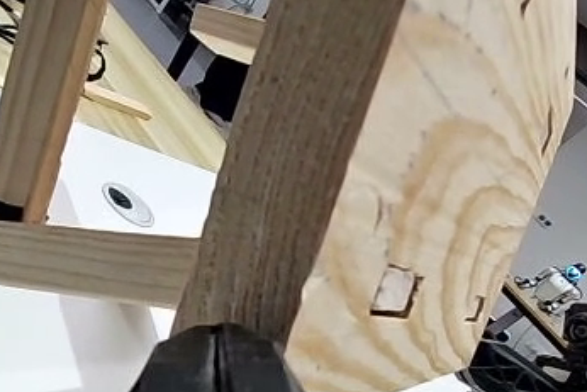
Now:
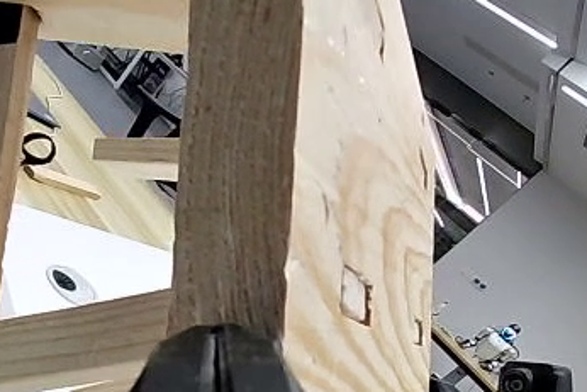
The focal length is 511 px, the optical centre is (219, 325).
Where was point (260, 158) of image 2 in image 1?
moved
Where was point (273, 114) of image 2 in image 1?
moved
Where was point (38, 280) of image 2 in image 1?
[95, 198]
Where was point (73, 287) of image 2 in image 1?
[129, 206]
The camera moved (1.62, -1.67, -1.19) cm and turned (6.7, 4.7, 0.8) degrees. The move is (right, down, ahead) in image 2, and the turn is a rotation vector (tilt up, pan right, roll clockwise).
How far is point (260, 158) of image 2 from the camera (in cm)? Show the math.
In image 1: it moved, so can't triangulate
Depth by eye ≈ 10.6 cm
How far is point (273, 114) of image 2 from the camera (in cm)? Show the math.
In image 1: it moved, so can't triangulate
Depth by eye ≈ 10.6 cm
